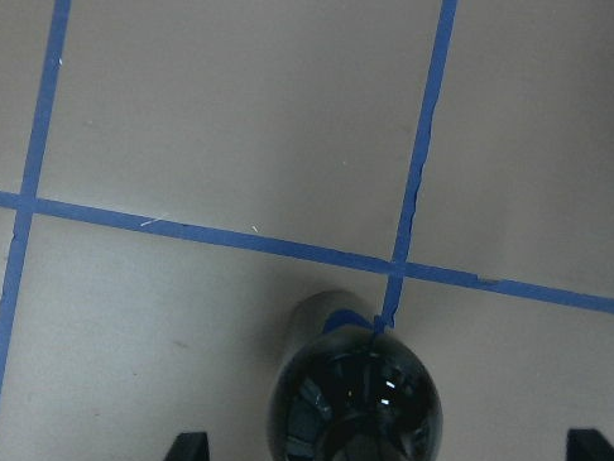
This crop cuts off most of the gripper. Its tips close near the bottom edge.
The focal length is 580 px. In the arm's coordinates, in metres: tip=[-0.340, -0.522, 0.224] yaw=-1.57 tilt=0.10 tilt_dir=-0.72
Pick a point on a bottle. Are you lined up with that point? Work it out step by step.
Bottle: pixel (355, 408)
Going straight down, the gripper lands at: (360, 382)
Offset right in the picture ~ -0.003 m
Offset up in the picture ~ -0.008 m
Picture right, in the arm's axes = (cos(yaw), sin(yaw)) = (cos(-1.57), sin(-1.57)) = (0.001, -1.000)
Picture up, in the arm's axes = (-sin(yaw), cos(yaw)) = (1.000, 0.001)
Move = offset right * picture right + offset up * picture up = -0.003 * (0.001, -1.000) + (-0.008) * (1.000, 0.001) = (-0.008, 0.003) m
Goal = tip + move = (-0.340, -0.522) + (-0.008, 0.003) = (-0.348, -0.519) m
Distance to move = sqrt((-0.008)**2 + 0.003**2) = 0.009 m
Lined up (within 0.02 m)? 0.009 < 0.02, so yes
